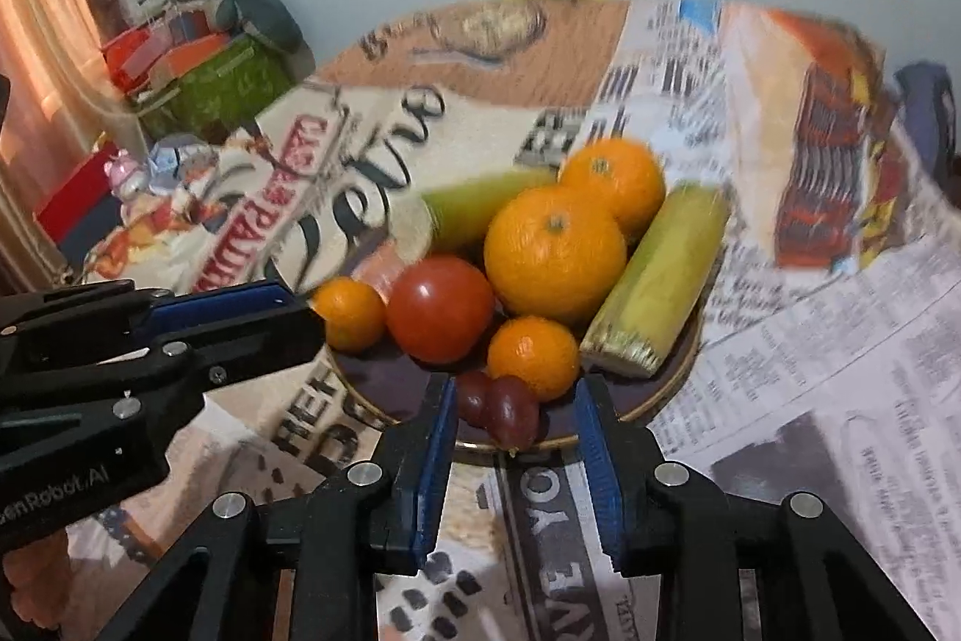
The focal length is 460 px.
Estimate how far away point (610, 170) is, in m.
0.232
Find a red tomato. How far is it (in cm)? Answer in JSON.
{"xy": [442, 301], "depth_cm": 18.8}
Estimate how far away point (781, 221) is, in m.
0.238
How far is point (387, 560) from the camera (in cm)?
6.5
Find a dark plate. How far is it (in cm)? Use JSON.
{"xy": [385, 377], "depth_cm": 19.3}
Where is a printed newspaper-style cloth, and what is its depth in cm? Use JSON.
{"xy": [862, 367], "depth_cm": 16.5}
